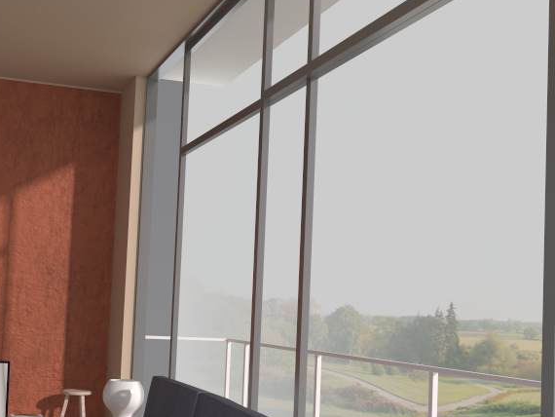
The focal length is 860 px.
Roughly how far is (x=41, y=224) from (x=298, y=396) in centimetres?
399

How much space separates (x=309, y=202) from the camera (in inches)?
153

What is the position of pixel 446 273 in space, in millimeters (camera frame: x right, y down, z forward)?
(4404, 1701, 22734)

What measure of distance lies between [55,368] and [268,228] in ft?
57.2

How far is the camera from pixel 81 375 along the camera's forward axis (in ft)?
23.3

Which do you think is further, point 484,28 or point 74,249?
point 484,28

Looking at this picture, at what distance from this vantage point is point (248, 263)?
2444 centimetres

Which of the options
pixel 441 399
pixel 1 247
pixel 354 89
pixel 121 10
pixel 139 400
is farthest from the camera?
pixel 354 89

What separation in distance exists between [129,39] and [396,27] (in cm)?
319

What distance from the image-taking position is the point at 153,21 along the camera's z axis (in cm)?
565

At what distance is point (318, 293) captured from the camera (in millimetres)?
23701

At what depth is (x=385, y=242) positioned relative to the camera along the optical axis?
23.3 metres

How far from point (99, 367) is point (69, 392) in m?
0.47

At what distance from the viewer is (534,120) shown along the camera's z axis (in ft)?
74.1

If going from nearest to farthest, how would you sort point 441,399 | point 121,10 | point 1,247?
point 121,10 → point 1,247 → point 441,399

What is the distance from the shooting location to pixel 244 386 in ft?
21.6

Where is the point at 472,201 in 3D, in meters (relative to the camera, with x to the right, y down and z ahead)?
(5.06, -0.18, 22.77)

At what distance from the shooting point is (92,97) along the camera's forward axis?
738 cm

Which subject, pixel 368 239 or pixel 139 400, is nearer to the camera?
pixel 139 400

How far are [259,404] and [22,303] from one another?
17.5 metres

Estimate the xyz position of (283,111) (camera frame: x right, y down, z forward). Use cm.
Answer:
(17, -274, 2471)

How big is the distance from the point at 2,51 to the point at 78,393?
2699mm

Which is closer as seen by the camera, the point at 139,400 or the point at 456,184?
the point at 139,400
